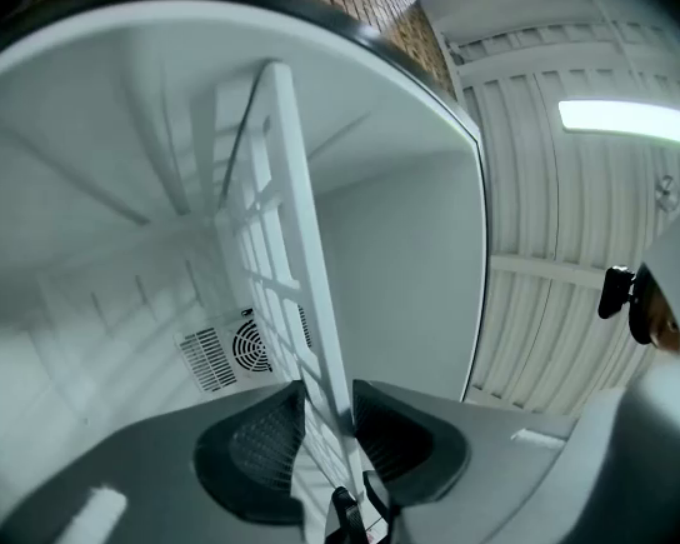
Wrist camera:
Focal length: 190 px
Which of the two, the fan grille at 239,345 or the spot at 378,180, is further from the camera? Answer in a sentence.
Of the fan grille at 239,345 and the spot at 378,180, the one sitting further away is the fan grille at 239,345.
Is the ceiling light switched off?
No, the ceiling light is on.
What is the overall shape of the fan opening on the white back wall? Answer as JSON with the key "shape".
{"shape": "circle"}
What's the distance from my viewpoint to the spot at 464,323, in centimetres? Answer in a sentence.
Seen from the camera, the spot at 464,323 lies at a depth of 15.8cm.
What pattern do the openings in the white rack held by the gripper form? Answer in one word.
Grid
